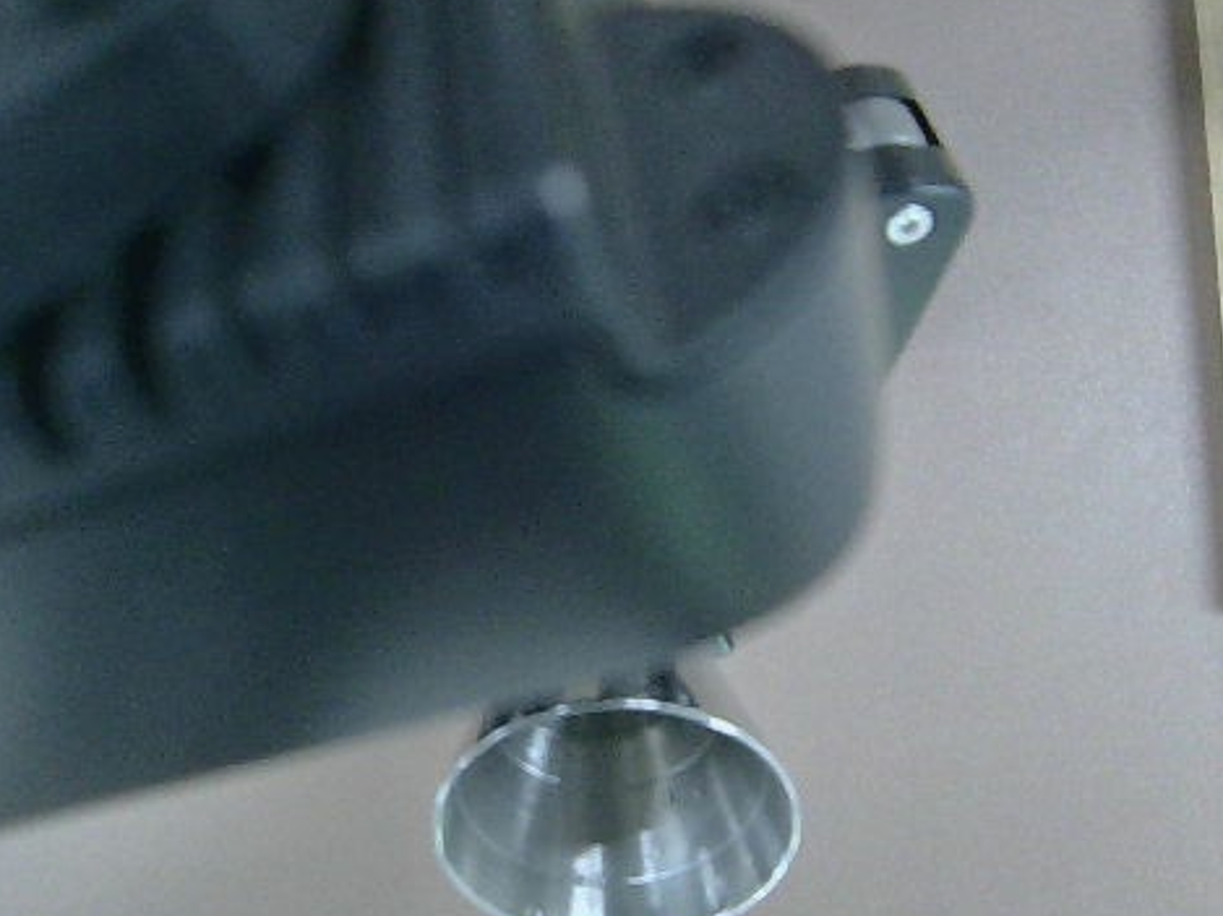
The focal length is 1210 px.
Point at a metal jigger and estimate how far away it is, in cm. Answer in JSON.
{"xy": [608, 815], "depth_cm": 17.9}
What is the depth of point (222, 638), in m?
0.09
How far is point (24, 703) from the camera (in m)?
0.09
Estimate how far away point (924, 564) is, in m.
0.36
